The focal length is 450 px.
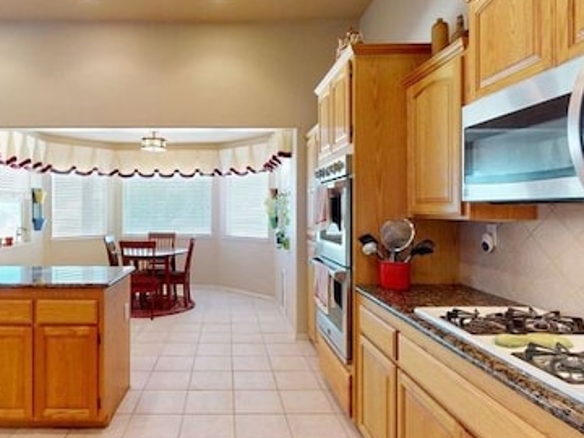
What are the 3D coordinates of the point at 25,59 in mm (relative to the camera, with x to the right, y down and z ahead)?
(-2666, -1597, 4134)

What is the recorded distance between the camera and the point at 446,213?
2.22 meters

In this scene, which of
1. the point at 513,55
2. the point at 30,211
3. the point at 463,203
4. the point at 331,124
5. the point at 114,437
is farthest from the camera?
the point at 30,211

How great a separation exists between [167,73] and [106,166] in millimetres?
3048

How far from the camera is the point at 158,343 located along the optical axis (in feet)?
14.3

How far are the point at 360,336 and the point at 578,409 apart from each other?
58.2 inches

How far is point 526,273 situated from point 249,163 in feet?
16.0

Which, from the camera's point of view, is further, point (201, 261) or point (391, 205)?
point (201, 261)

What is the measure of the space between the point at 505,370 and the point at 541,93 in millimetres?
852

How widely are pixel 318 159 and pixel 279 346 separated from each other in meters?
1.90

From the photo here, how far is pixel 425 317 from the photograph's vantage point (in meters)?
1.95

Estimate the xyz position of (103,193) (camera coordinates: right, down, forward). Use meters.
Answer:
(-3.15, -0.42, 7.12)

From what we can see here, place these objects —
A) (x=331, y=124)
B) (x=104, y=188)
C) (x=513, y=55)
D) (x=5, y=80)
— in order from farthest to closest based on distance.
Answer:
(x=104, y=188), (x=5, y=80), (x=331, y=124), (x=513, y=55)

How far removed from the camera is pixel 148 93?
433 cm

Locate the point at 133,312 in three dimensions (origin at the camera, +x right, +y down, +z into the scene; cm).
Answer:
(-200, 117, 549)

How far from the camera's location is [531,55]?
5.44 ft

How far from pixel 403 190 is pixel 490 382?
54.6 inches

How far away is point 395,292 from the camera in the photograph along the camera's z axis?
2454 mm

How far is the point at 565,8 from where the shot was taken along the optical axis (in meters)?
1.50

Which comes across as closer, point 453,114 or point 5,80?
point 453,114

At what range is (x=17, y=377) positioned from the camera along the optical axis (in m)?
2.52

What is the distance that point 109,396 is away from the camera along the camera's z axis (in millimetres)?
2699
